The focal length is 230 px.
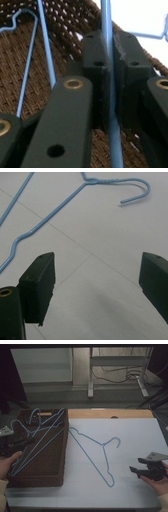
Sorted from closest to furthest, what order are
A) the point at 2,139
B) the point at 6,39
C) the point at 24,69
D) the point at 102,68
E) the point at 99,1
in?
the point at 2,139
the point at 102,68
the point at 24,69
the point at 6,39
the point at 99,1

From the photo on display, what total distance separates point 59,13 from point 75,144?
0.288m

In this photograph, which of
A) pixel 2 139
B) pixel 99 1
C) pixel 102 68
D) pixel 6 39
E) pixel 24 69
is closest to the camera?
pixel 2 139

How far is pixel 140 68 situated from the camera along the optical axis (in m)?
0.082

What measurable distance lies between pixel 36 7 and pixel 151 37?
215 millimetres

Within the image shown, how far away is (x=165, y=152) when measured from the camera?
0.241 ft

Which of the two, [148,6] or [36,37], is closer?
[36,37]

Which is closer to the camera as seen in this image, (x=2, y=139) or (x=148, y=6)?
(x=2, y=139)

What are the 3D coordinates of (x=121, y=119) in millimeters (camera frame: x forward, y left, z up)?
(93, -15, -14)

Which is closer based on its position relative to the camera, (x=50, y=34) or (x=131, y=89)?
(x=131, y=89)

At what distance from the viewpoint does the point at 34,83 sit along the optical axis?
308mm

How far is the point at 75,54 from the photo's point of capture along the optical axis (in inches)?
12.45

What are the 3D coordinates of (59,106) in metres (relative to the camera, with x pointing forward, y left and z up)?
(0.068, 0.007, -0.007)

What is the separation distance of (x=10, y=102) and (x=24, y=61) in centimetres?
6.9

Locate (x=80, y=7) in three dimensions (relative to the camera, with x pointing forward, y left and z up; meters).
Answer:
(0.275, 0.004, 0.094)

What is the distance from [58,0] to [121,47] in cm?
24.0

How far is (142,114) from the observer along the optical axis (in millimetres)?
86

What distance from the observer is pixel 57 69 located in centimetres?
32.8

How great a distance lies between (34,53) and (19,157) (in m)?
0.289

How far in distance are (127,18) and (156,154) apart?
40.3 centimetres

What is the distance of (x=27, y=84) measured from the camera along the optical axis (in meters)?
0.305

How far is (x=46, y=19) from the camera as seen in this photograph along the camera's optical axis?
13.91 inches

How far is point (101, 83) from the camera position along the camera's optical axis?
86 mm
